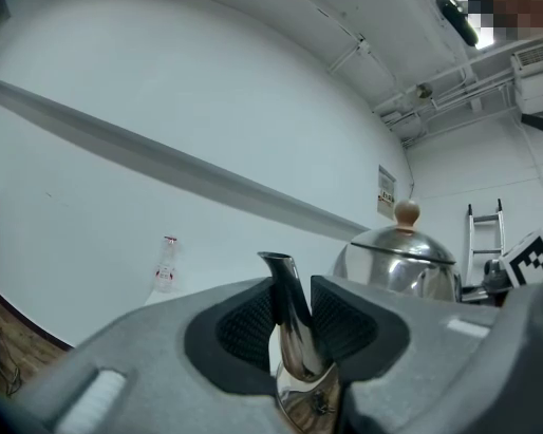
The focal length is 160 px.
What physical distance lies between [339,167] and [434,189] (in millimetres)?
1629

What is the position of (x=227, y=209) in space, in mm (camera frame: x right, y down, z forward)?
(-261, -42, 947)

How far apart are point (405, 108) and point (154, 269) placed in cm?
285.0

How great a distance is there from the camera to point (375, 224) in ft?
4.30

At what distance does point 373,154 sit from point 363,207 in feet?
2.12

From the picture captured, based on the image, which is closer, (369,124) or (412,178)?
(369,124)

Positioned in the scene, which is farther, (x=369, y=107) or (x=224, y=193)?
(x=369, y=107)

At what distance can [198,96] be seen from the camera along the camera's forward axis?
731 millimetres

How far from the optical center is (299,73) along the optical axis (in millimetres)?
1037

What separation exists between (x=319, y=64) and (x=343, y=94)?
403 mm

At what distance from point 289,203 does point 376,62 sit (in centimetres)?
170.4

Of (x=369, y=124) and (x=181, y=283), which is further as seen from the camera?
(x=369, y=124)

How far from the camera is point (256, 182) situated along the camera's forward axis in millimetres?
869

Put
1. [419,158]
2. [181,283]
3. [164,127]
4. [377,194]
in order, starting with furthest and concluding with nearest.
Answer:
[419,158] → [377,194] → [181,283] → [164,127]

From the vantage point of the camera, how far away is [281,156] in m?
0.93

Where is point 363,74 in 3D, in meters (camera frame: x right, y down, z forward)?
(0.944, -1.530, 1.139)

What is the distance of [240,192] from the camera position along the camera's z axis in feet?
3.22

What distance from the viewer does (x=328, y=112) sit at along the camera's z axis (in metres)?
1.14

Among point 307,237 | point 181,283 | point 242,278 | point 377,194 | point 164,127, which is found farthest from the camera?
point 377,194

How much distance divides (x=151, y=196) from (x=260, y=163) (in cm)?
63.0

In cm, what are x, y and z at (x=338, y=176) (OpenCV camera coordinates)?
(51.4, -30.9, 113.0)

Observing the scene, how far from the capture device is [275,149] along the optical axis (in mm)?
918

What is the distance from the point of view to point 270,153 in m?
0.90
